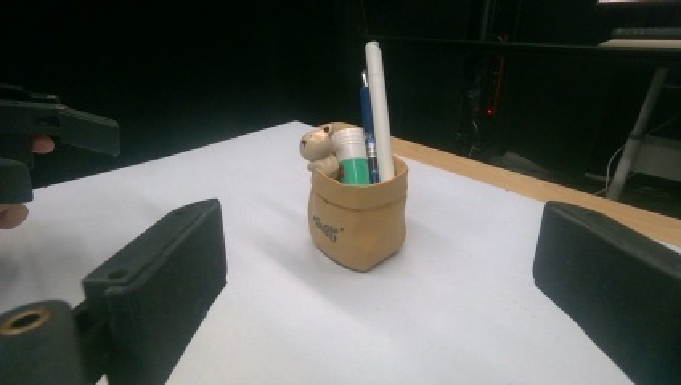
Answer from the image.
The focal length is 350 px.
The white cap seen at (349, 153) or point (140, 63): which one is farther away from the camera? That would be point (140, 63).
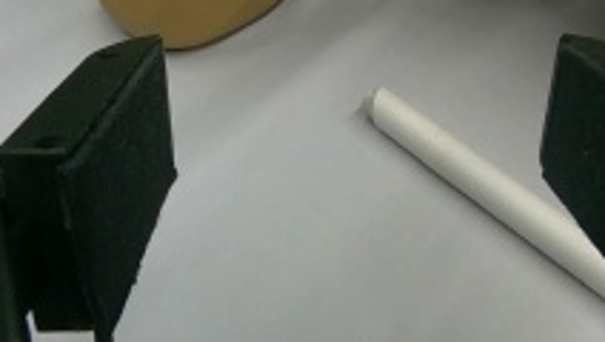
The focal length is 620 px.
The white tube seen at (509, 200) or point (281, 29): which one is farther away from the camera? That would be point (281, 29).
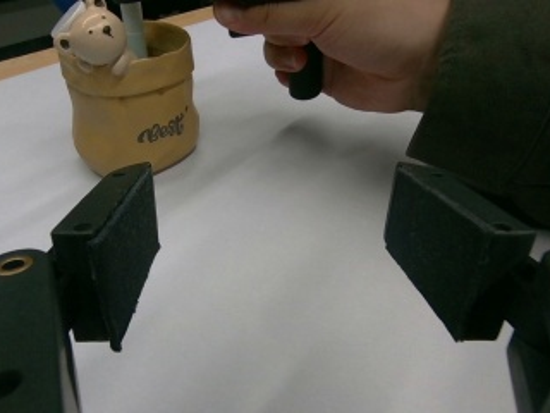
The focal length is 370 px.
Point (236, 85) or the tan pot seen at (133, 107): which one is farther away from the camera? That would be point (236, 85).
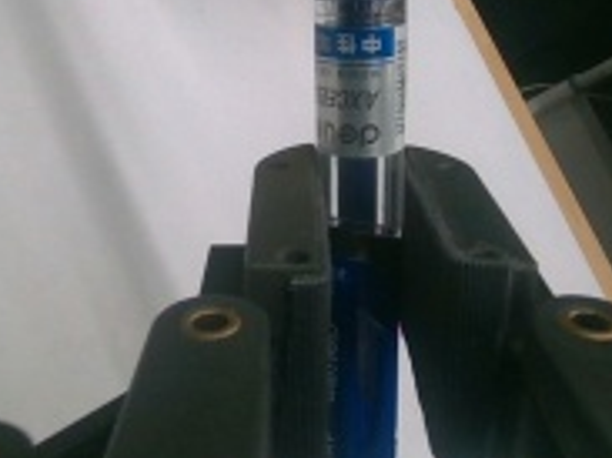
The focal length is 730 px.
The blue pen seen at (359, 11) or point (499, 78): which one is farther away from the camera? That would be point (499, 78).
